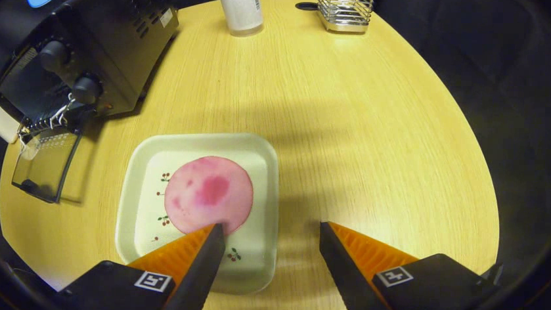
Question: Estimate, in the real 3D scene, the distance from the plate located at [261, 159] to the oven located at [104, 47].
Answer: Taking depth into account, the plate located at [261, 159] and the oven located at [104, 47] are 219 millimetres apart.

Question: Estimate, in the real 3D scene, the distance from the food located at [209, 193] to pixel [207, 34].
Answer: Taking depth into account, the food located at [209, 193] and pixel [207, 34] are 315 millimetres apart.

Question: Estimate, in the real 3D scene, the distance from pixel [266, 14] to the desk located at [367, 113].
Answer: Taking depth into account, pixel [266, 14] and the desk located at [367, 113] are 299 millimetres apart.

Question: Estimate, in the real 3D scene, the distance from pixel [179, 229] to pixel [158, 189].
Answer: Taking depth into account, pixel [179, 229] and pixel [158, 189] are 53 millimetres apart.

